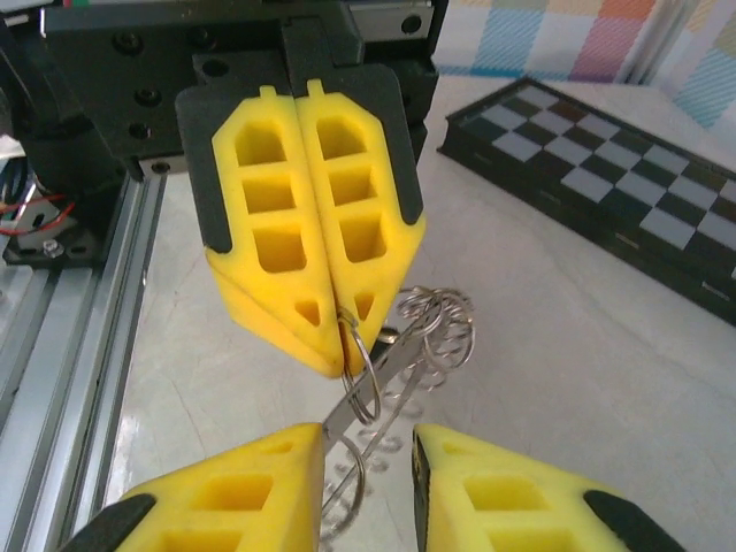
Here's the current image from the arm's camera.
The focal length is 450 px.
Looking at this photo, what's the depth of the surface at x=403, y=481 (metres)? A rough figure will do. 0.27 m
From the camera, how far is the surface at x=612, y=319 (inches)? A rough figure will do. 15 in
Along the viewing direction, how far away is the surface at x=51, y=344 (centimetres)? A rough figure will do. 30 cm
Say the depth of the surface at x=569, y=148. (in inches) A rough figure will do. 19 in
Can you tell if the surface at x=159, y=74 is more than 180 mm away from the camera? No
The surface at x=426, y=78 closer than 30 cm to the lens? Yes
